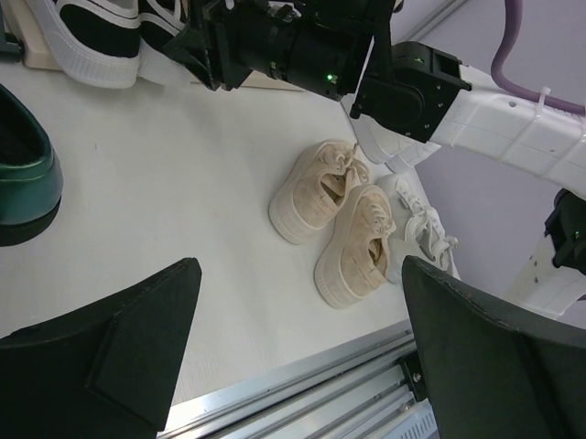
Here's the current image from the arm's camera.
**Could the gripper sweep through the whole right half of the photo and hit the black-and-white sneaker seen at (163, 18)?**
no

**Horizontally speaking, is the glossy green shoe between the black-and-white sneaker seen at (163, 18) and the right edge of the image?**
no

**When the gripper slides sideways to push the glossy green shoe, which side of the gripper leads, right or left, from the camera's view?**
left

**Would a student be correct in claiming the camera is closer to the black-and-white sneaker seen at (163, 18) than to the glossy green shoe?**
no

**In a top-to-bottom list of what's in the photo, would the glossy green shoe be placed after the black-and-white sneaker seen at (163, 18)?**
yes

